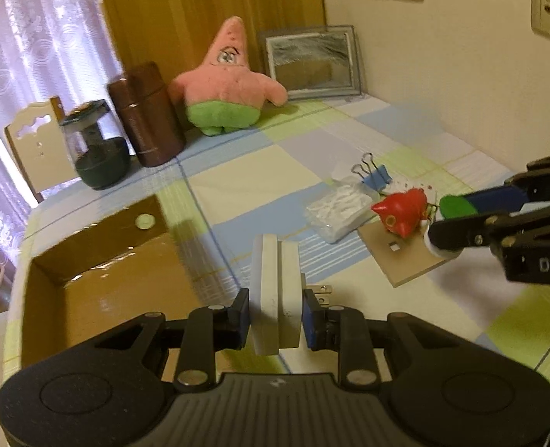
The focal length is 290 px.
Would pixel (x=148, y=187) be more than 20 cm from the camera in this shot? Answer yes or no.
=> Yes
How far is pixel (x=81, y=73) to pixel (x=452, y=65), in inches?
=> 57.3 in
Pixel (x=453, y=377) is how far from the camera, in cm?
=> 5.2 cm
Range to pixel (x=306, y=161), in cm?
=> 45.2 cm
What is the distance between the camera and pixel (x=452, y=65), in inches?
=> 15.0 in
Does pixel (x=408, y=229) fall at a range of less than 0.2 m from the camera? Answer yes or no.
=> No
